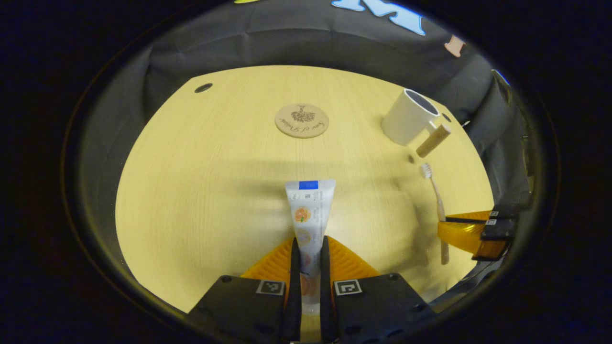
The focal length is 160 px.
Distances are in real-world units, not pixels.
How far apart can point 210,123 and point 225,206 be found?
0.683 ft

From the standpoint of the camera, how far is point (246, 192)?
0.657 feet

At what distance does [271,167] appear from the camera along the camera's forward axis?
0.734 ft

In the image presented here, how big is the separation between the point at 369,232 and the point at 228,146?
272mm

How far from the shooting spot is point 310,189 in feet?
0.380

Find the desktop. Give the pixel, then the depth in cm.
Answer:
(201, 181), 19.8 cm

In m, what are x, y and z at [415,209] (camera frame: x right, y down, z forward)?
(0.191, 0.070, 0.214)

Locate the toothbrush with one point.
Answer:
(436, 191)

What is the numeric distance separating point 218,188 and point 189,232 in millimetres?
92

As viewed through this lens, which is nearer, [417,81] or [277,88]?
[277,88]

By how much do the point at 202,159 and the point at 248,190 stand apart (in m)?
0.112

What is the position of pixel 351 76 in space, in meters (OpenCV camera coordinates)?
(0.162, -0.412, 0.439)

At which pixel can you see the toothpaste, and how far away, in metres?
[309,209], 0.114 metres

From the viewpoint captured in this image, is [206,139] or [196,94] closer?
[206,139]

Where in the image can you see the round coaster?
[301,121]

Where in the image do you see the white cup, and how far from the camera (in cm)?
[408,117], 21.4 cm

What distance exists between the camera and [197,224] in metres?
0.166

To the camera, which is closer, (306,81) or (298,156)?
(298,156)

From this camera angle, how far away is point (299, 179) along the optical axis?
218 mm

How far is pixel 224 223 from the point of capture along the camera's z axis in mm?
175

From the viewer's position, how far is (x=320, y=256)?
11.7cm

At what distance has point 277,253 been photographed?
0.111 m
